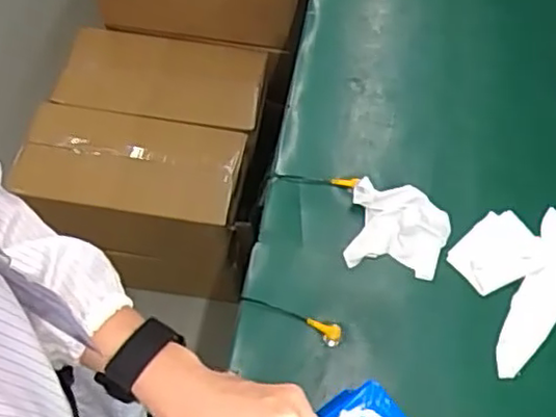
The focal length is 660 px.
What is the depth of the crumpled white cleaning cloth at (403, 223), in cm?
80.7
